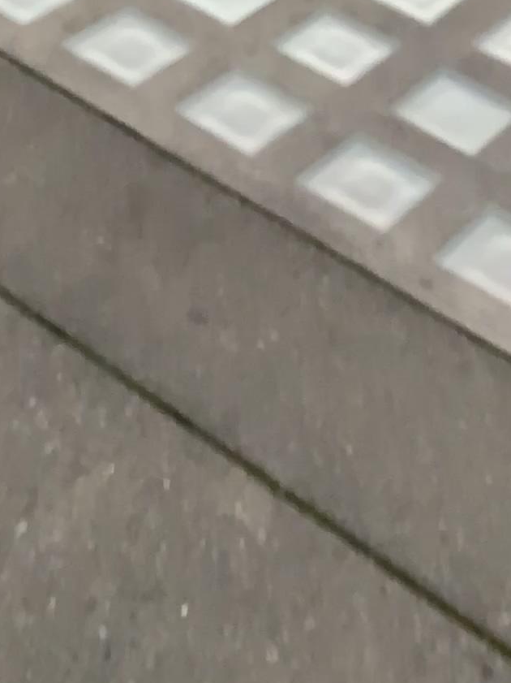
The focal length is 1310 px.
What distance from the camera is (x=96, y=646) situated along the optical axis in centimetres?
154

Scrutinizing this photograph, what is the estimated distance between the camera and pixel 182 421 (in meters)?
1.77

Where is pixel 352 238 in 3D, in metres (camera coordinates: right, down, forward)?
(0.15, -0.16, 2.01)

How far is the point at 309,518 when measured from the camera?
1675 millimetres

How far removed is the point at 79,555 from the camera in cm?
162

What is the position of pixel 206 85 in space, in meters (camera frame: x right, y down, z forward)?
(-0.09, -0.45, 2.28)

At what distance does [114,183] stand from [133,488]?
59 centimetres

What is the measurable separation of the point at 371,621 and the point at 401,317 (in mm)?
501

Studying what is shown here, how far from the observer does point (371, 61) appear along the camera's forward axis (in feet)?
7.74

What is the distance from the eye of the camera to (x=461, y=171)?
2.17m

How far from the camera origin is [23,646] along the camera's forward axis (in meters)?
1.53

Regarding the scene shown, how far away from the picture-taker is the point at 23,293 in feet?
6.26

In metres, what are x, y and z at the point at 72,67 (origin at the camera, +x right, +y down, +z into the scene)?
(-0.32, -0.48, 2.28)

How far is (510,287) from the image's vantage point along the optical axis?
1.98 m
